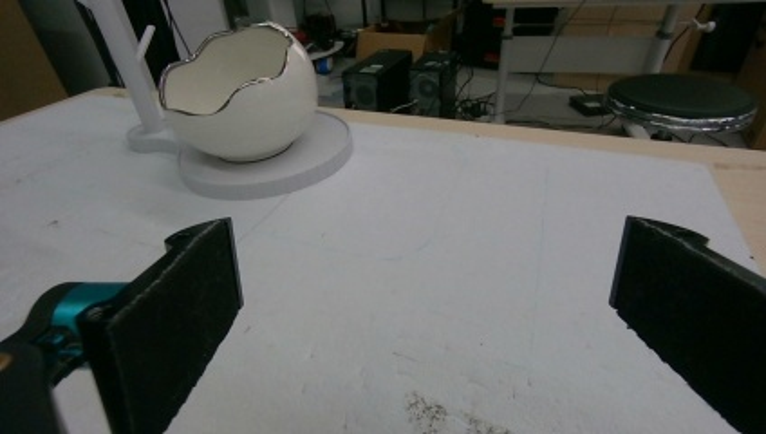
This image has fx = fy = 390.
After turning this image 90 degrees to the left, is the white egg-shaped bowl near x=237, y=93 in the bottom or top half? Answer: bottom
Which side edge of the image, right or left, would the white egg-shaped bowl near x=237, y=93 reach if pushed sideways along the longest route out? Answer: right
